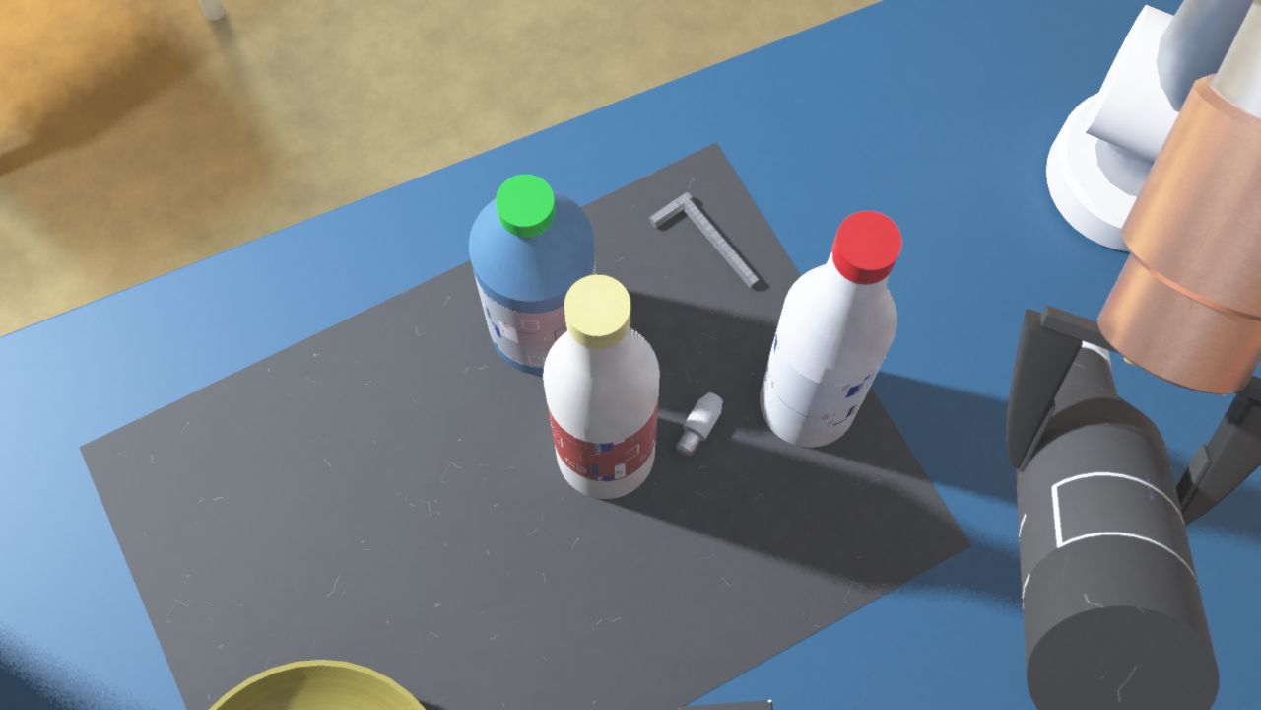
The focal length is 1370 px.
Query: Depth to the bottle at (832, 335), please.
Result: About 69.0 centimeters
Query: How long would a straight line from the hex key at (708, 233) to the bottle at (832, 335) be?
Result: About 20.9 centimeters
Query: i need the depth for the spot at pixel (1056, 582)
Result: About 46.4 centimeters
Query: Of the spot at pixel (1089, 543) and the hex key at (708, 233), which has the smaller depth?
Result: The spot at pixel (1089, 543)
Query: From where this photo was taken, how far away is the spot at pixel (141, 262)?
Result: About 175.2 centimeters
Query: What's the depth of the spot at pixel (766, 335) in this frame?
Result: About 86.3 centimeters
